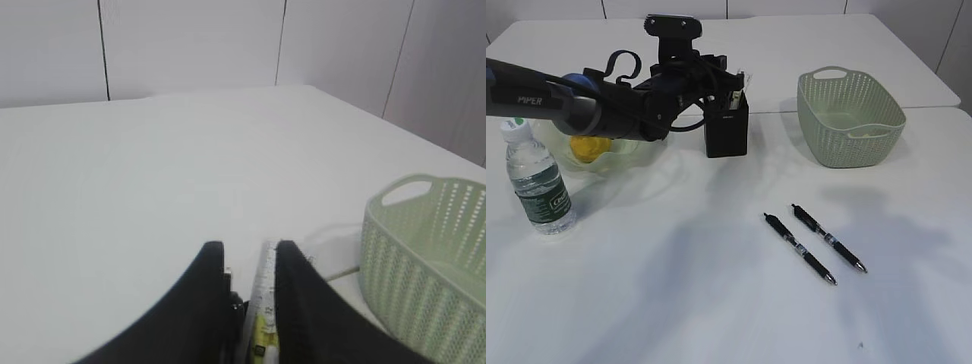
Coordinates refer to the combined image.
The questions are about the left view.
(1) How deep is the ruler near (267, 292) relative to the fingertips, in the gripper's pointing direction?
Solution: Moving straight along its axis, the tool tip reaches the level of the ruler near (267, 292) after 2.1 inches.
